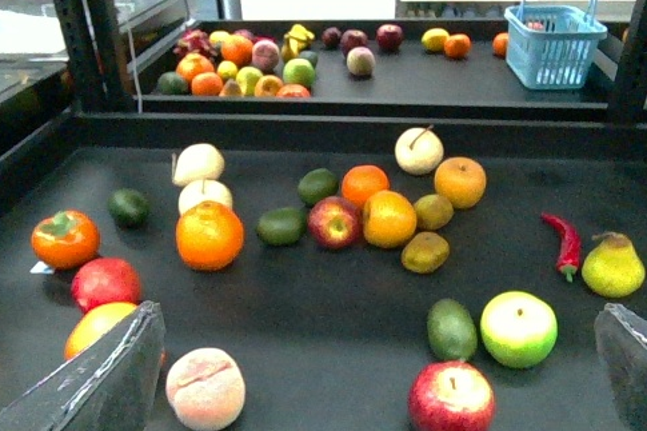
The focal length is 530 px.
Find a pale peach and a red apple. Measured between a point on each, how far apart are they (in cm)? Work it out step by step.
Pale peach: pixel (204, 388), depth ≈ 51.0 cm
Red apple: pixel (451, 404), depth ≈ 48.9 cm
Difference in the image plane ≈ 23.3 cm
Depth difference = 51.0 - 48.9 = 2.1 cm
Straight-line distance = sqrt(difference in the image plane^2 + depth difference^2) = sqrt(23.3^2 + 2.1^2) = 23.4 cm
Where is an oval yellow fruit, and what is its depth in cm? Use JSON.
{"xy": [388, 218], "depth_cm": 78.9}
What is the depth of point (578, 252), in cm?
77.1
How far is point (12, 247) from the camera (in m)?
0.813
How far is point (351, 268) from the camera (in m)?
0.769
